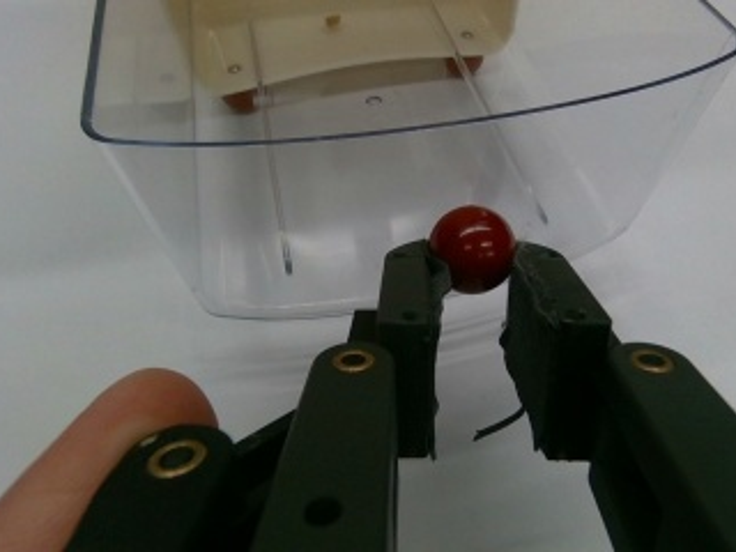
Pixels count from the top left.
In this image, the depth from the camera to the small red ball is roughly 10 cm.
